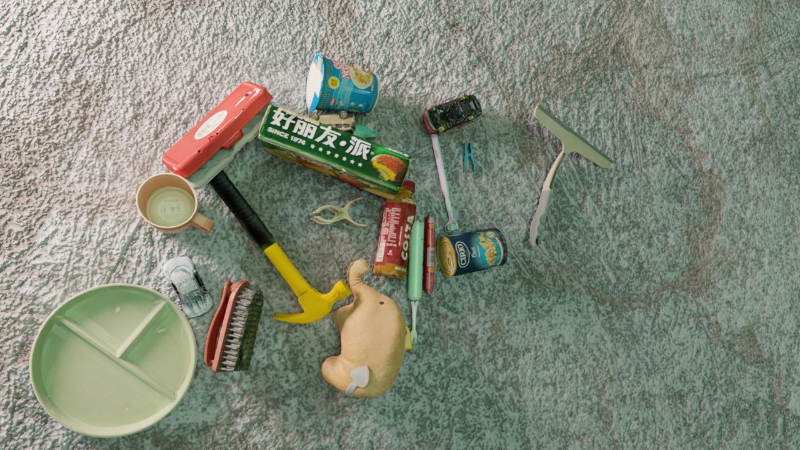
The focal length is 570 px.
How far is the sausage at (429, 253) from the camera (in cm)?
105.3
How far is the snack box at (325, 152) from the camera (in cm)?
94.5
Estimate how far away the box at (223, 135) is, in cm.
94.0
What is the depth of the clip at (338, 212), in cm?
100.3
